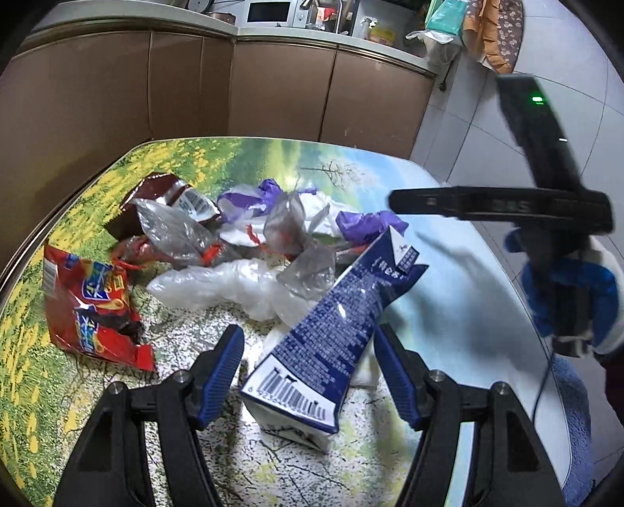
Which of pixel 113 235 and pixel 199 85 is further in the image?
pixel 199 85

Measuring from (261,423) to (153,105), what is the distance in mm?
698

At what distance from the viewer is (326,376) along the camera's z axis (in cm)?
9.5

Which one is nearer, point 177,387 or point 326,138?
point 177,387

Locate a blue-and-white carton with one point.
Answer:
(333,325)

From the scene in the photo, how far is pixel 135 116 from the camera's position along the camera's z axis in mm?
388

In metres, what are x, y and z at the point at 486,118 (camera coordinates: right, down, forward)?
(0.677, -0.535, 0.652)

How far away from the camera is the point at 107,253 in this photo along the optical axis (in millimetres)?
165

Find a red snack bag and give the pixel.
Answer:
(88, 309)

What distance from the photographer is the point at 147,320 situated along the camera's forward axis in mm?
132

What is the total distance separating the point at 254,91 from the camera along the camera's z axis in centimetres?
89.5

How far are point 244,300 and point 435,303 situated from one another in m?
0.154

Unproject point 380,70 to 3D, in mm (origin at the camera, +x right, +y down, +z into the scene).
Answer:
(294, -796, 800)

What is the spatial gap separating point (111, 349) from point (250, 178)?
246 millimetres

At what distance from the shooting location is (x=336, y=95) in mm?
904

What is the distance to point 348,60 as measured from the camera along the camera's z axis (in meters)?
0.783

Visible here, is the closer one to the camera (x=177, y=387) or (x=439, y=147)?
(x=177, y=387)

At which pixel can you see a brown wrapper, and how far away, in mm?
[154,191], 184 mm

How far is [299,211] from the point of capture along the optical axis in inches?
5.68

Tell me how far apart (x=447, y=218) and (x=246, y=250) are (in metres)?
0.280

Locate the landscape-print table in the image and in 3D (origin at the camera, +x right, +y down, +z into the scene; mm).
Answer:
(450,297), at (127, 39, 193)
